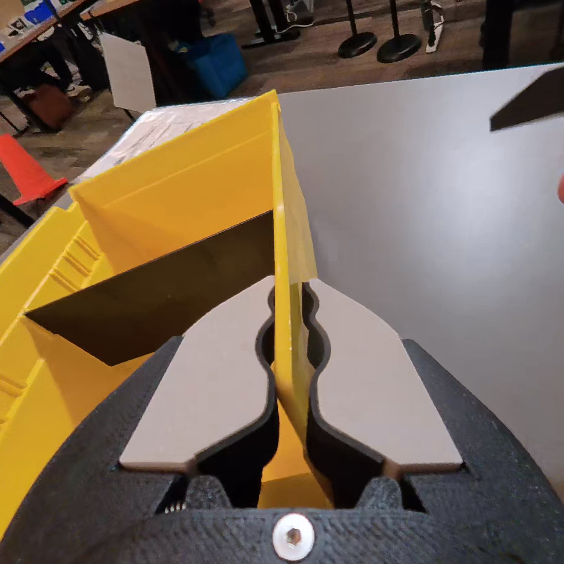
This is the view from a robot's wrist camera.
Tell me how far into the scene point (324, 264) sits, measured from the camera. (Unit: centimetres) about 29.4 cm
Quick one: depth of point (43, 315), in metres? about 0.243 m
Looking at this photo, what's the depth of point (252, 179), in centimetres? about 32.1 cm
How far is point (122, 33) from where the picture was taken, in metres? about 2.265 m
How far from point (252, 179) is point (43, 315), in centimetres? about 19.5 cm
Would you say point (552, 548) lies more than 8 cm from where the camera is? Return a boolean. false
